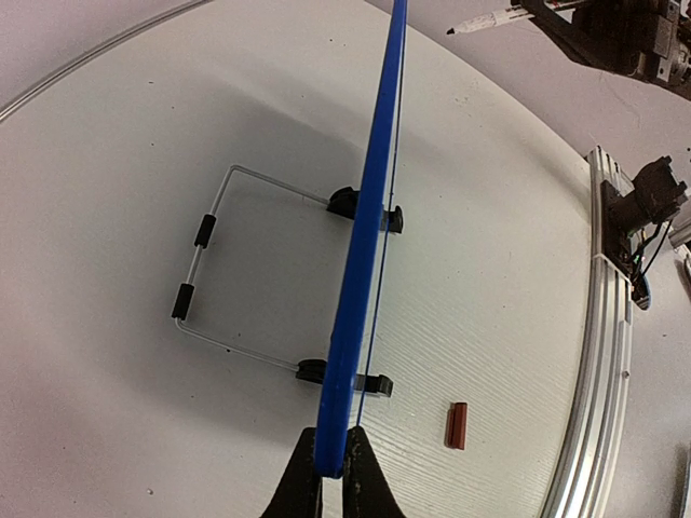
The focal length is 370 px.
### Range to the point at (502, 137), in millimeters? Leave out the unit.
512

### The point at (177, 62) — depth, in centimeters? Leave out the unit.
38.5

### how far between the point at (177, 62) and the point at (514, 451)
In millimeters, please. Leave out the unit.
571

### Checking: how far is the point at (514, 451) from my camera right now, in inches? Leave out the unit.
11.3

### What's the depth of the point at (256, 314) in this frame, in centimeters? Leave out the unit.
28.0

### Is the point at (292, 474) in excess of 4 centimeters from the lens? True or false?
True

